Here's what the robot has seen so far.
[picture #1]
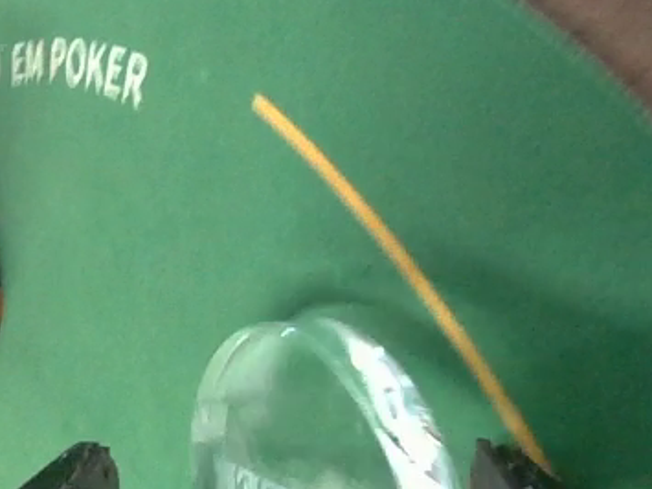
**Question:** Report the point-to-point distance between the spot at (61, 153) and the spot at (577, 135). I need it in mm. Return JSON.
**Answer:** {"estimate_mm": 139}

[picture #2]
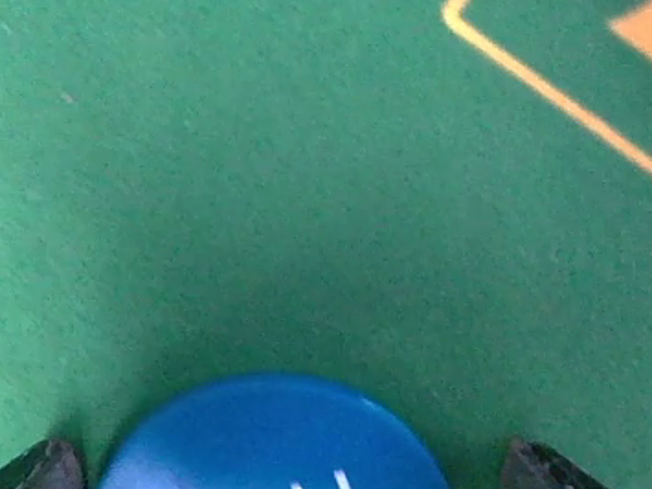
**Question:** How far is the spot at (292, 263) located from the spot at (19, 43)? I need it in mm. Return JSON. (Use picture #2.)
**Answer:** {"estimate_mm": 40}

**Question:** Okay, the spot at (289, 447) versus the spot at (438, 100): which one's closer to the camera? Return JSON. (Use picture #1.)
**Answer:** {"estimate": "spot at (438, 100)"}

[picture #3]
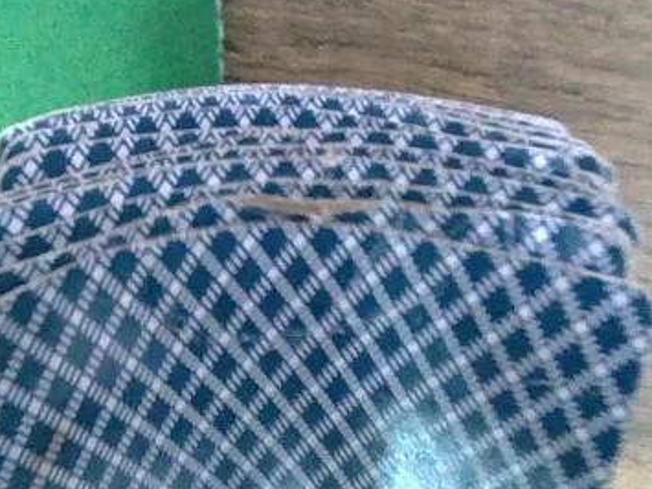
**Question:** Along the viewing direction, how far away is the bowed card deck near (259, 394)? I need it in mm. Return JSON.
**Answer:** {"estimate_mm": 60}

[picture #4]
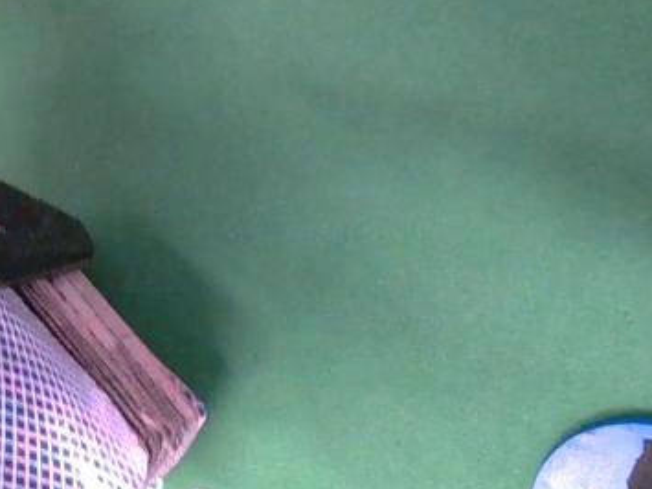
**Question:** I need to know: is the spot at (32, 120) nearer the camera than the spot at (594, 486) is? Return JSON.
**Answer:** {"estimate": false}

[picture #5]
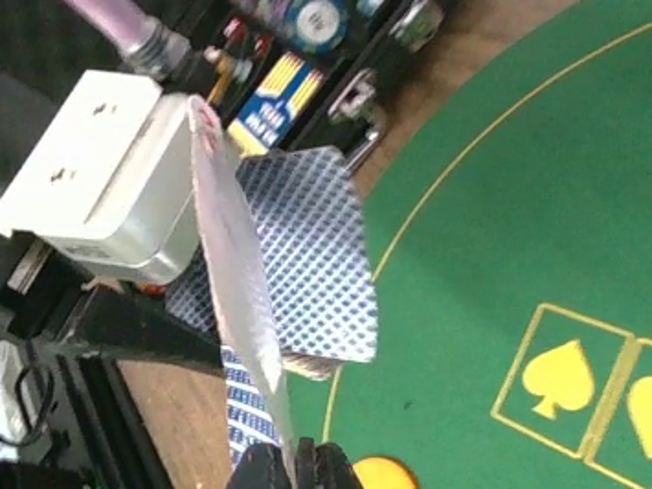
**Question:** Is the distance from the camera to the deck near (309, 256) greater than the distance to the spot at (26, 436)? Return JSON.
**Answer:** {"estimate": false}

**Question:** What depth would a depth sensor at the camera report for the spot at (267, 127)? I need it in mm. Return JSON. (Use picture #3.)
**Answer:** {"estimate_mm": 70}

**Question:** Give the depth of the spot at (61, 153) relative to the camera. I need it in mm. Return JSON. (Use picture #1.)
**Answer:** {"estimate_mm": 185}

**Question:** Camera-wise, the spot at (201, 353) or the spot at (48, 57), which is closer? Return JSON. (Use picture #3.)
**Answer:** {"estimate": "spot at (201, 353)"}

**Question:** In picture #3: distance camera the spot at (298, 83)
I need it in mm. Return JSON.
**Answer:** {"estimate_mm": 82}

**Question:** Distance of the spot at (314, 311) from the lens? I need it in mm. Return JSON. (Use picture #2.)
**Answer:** {"estimate_mm": 89}

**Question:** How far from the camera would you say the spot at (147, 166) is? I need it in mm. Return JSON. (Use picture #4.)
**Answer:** {"estimate_mm": 210}

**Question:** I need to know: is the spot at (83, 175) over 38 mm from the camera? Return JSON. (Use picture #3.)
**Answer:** {"estimate": true}

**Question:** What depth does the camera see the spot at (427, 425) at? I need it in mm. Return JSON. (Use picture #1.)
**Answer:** {"estimate_mm": 101}

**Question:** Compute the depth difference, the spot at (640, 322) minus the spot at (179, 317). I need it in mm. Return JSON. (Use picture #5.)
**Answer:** {"estimate_mm": 62}

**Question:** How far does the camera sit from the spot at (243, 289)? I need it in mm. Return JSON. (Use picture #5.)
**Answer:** {"estimate_mm": 108}

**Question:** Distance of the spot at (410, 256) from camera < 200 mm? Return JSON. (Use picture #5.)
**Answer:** {"estimate": false}

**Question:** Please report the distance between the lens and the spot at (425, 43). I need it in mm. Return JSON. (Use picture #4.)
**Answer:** {"estimate_mm": 166}

